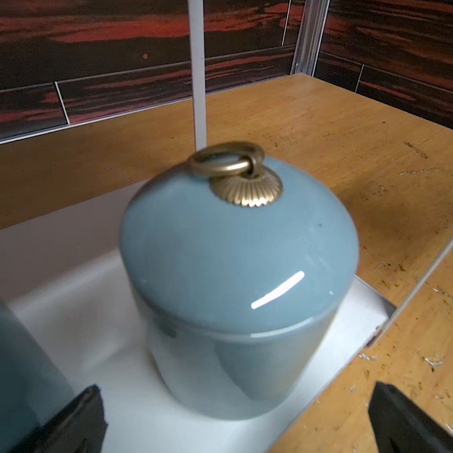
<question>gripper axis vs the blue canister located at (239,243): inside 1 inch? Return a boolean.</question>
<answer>False</answer>
